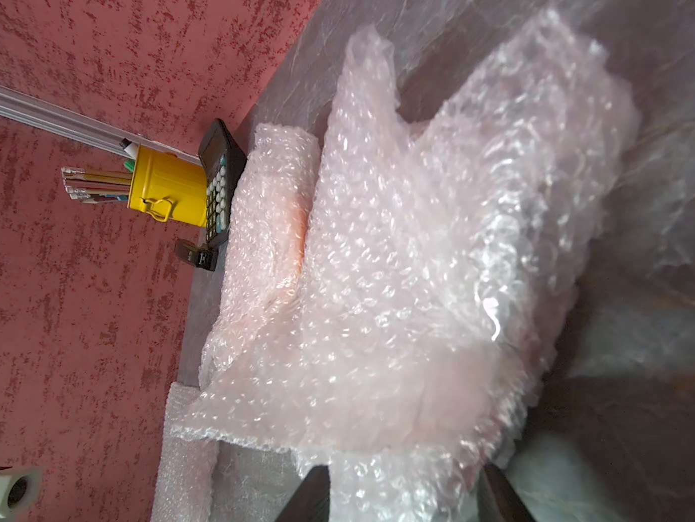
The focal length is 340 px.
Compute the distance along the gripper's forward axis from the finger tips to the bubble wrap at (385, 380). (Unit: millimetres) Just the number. 30
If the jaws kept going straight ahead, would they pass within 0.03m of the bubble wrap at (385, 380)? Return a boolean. True
